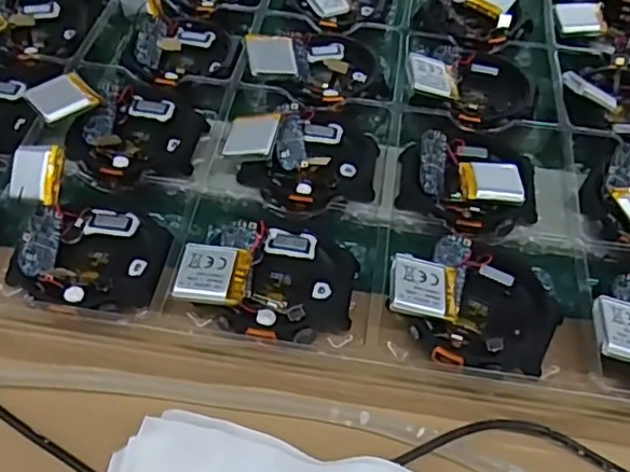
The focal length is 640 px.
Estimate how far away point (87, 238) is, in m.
0.211
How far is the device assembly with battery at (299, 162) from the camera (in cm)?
25.7
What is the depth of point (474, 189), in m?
0.247
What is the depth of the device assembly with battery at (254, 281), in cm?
22.4
